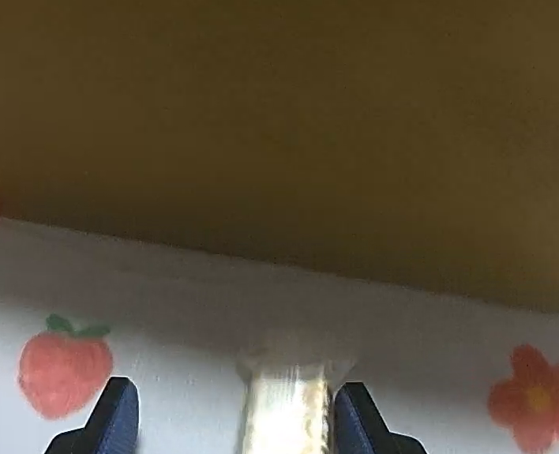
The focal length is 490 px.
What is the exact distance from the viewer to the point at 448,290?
14.7 cm

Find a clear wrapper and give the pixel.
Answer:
[288, 452]

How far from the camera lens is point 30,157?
14.5 centimetres

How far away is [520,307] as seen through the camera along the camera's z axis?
14.4 cm

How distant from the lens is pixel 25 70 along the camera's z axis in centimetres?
11.3

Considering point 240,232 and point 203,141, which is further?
point 240,232

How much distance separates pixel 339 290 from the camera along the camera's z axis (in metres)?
0.153

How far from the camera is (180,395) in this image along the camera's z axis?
0.435 feet

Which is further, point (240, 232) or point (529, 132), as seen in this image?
point (240, 232)

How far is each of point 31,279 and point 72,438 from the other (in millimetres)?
93

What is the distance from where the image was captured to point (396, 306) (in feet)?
0.486

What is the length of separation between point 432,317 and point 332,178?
2.27 inches

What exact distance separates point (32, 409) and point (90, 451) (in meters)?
0.061

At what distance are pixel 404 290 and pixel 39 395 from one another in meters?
0.121

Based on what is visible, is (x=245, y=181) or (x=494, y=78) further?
(x=245, y=181)

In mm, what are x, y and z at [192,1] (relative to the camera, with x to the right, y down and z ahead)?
(-17, -46, 90)

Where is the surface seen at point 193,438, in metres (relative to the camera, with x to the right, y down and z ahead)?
(-0.023, 0.058, 0.124)

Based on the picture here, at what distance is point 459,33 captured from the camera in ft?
0.268
